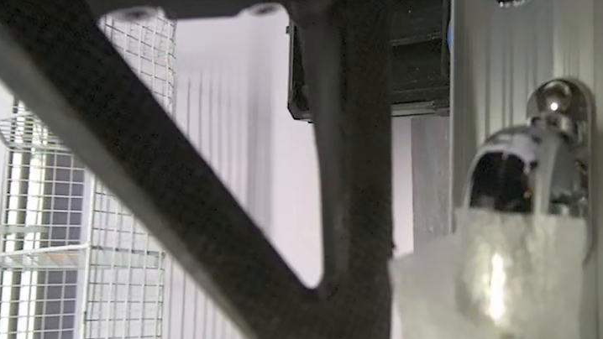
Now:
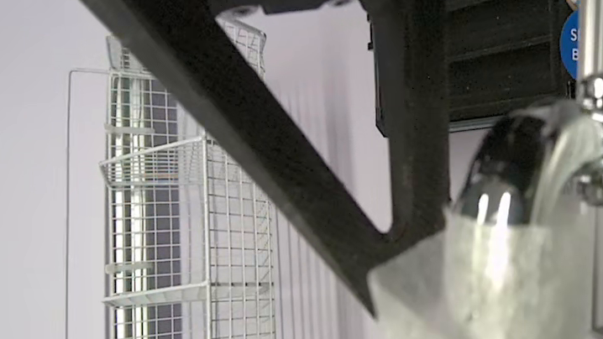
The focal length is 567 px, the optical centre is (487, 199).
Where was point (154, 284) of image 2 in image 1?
[47, 248]
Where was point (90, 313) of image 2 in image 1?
out of view
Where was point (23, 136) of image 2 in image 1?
out of view
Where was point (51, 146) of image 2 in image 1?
out of view
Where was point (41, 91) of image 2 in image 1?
out of view
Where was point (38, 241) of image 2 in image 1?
out of view
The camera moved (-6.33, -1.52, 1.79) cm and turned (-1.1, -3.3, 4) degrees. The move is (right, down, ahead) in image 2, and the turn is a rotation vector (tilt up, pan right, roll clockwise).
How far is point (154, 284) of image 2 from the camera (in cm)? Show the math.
Same point in image 1: (47, 248)
Lens distortion: small
With the camera's turn undone = (47, 248) rotated by (1.1, 3.3, -4) degrees = (102, 263)
Shift in x = 102 − 154 = -52 px
Pixels from centre = 102 − 487 = -385 px
Depth = (focal length × move right − pixels from centre × move ahead) / shift = (567 × (-6.33) − (-385) × 1.79) / (-52) = (-3589.11 − (-689.15)) / (-52) = -2899.96 / (-52) = 55.8 cm
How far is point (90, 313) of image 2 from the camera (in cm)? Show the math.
Same point in image 1: out of view, so can't triangulate
Depth by eye ≈ 52.7 cm
